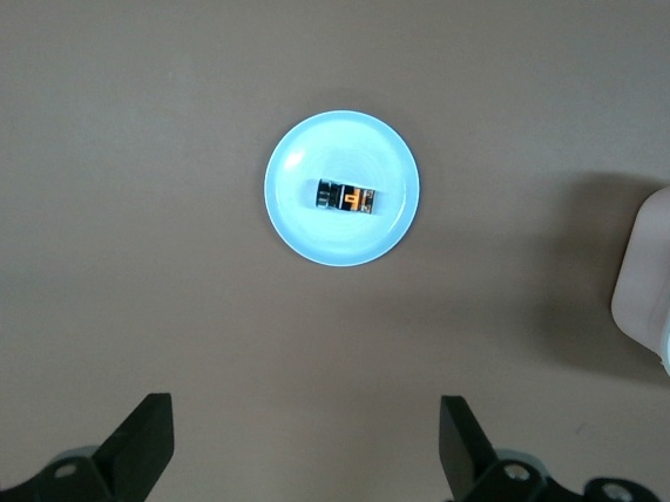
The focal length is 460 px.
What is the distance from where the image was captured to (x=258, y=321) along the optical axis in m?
0.585

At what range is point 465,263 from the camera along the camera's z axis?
575mm

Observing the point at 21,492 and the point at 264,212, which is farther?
the point at 264,212

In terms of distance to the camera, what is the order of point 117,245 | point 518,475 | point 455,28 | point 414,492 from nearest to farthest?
1. point 518,475
2. point 455,28
3. point 117,245
4. point 414,492

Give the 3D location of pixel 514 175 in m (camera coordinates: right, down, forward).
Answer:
(0.221, -0.093, 0.559)

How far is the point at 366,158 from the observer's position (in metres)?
0.551

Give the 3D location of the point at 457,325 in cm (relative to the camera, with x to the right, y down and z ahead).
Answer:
(15.7, 9.6, 58.7)

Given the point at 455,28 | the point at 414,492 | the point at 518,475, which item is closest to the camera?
the point at 518,475

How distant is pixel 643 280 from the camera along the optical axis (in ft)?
1.668

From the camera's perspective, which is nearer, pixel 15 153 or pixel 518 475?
pixel 518 475

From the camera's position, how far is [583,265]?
1.888 feet

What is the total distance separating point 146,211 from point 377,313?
317 millimetres

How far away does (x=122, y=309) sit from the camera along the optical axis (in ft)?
1.910

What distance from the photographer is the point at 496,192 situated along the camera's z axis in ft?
1.845

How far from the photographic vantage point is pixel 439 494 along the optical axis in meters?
0.621

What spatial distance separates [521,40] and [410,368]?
0.427 m

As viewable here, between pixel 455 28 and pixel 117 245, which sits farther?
pixel 117 245

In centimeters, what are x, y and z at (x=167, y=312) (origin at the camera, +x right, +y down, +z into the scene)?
(-21.5, 7.9, 58.3)

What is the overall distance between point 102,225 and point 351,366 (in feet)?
1.190

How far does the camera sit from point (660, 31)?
535 millimetres

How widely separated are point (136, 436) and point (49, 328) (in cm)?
56.2

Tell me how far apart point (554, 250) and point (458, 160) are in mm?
169

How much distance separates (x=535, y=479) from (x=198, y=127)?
534 mm
